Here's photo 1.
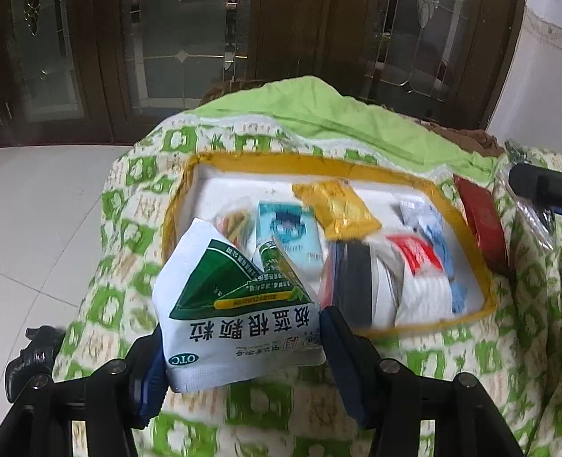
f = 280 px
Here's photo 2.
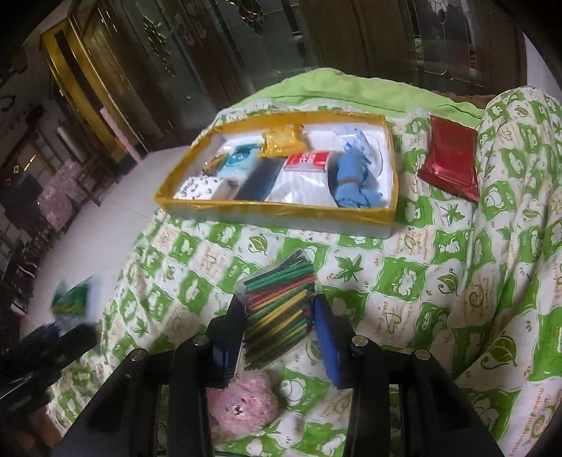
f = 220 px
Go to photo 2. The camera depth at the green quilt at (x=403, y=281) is 6 inches.
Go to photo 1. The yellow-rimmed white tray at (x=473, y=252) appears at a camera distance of 10 inches.
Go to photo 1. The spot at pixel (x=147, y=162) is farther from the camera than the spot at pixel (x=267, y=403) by 5 inches.
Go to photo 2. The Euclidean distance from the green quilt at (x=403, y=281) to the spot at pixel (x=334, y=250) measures 3 inches.
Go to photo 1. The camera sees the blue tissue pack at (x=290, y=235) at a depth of 10 inches.
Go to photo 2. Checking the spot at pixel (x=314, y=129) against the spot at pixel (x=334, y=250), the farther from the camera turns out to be the spot at pixel (x=314, y=129).
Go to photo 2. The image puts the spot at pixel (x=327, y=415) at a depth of 5 inches.
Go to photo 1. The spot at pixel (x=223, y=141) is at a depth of 13 inches.
